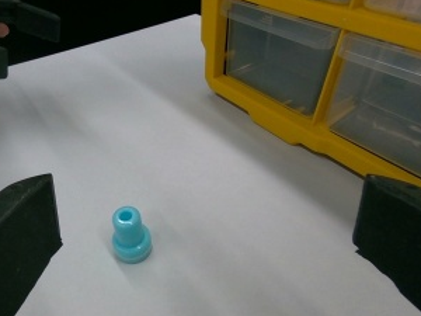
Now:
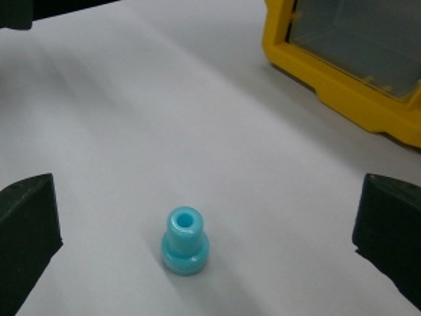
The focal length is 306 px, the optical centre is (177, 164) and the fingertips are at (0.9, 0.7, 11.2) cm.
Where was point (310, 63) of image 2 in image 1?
[243, 92]
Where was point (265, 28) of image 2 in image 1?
[206, 65]
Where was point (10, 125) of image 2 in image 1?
out of view
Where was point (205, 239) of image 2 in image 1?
[146, 231]
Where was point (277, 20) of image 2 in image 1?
[213, 58]
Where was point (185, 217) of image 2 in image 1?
[126, 213]
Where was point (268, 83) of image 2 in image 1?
[212, 109]
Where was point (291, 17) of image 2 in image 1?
[225, 55]
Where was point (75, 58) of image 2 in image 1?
[49, 95]
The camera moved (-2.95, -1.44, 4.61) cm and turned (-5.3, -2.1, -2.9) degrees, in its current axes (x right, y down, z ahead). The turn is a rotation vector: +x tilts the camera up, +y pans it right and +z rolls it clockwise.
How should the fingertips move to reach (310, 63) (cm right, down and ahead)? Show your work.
Same point in image 1: (243, 92)
Lens distortion: small
Without the rotation = (243, 92) rotated by (5.3, 2.1, 2.9) degrees = (261, 64)
Shift in x = 261 − 310 = -49 px
Pixels from centre = 261 − 177 = 84 px
Depth = (focal length × move right − pixels from centre × move ahead) ÷ shift = (306 × (-2.95) − 84 × 4.61) ÷ (-49) = (-902.7 − 387.24) ÷ (-49) = -1289.94 ÷ (-49) = 26.3 cm
Right of the camera ≈ 11.6 cm
Down from the camera ≈ -8.7 cm
From the fingertips = (right, down, depth) − fingertips = (11.6, -8.7, 26.3) − (0.9, 0.7, 11.2) = (10.7, -9.4, 15.1) cm
Would the fingertips close on that exact spot? no
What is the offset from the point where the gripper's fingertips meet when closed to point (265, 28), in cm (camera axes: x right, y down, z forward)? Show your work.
Same point in image 1: (206, 65)
Lens distortion: small
Without the rotation = (206, 65) rotated by (5.3, 2.1, 2.9) degrees = (225, 34)
Shift in x = 225 − 265 = -40 px
Pixels from centre = 225 − 177 = 48 px
Depth = (focal length × move right − pixels from centre × move ahead) ÷ shift = (306 × (-2.95) − 48 × 4.61) ÷ (-40) = (-902.7 − 221.28) ÷ (-40) = -1123.98 ÷ (-40) = 28.1 cm
Right of the camera ≈ 8.2 cm
Down from the camera ≈ -12.5 cm
From the fingertips = (right, down, depth) − fingertips = (8.2, -12.5, 28.1) − (0.9, 0.7, 11.2) = (7.3, -13.2, 16.9) cm
Would the fingertips close on that exact spot? no
